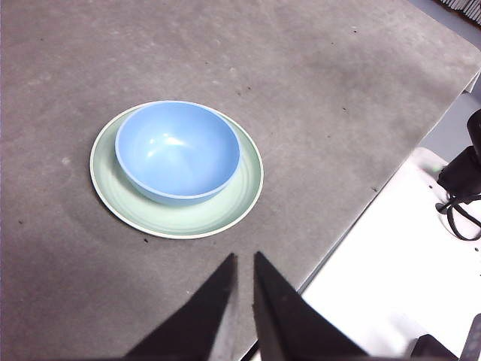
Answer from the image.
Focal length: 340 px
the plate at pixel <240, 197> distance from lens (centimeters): 41.7
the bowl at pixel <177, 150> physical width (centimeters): 14.0
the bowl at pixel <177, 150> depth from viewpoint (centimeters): 44.2
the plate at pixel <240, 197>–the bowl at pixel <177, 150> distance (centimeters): 10.4
